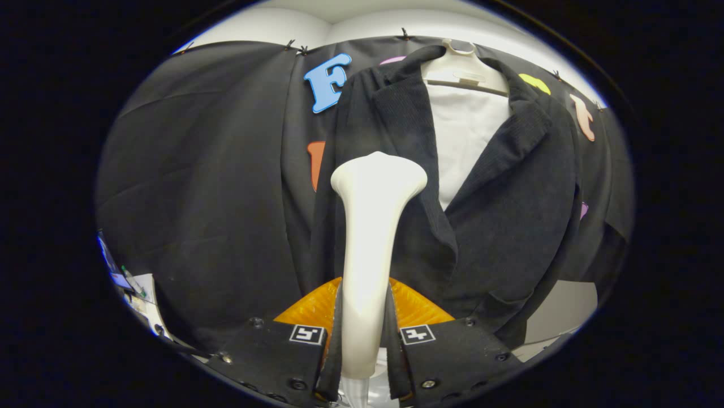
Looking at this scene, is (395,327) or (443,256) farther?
(443,256)

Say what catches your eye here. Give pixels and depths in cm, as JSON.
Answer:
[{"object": "steamer", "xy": [370, 238], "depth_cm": 12.7}, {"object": "jacket", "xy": [509, 215], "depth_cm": 16.8}]

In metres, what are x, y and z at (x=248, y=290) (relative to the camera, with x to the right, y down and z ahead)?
(-0.642, 0.518, 0.724)

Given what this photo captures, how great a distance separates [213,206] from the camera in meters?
0.518

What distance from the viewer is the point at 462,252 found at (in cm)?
20.1

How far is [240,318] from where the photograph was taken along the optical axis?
67.7 cm

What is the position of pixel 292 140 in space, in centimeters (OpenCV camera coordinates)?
(-33.8, -34.6, 71.9)

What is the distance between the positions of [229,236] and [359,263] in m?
0.764

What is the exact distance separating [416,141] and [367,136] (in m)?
0.064

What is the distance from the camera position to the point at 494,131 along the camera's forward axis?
15.8cm

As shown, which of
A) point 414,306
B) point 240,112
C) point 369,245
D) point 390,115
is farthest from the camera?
point 240,112

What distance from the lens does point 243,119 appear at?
0.511 metres

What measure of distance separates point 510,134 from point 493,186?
0.249 ft

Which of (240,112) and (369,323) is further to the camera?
(240,112)

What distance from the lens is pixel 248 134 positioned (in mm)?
560

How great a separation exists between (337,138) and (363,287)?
25.0 centimetres

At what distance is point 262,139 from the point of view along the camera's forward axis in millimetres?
629

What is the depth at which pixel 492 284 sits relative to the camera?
7.15 inches
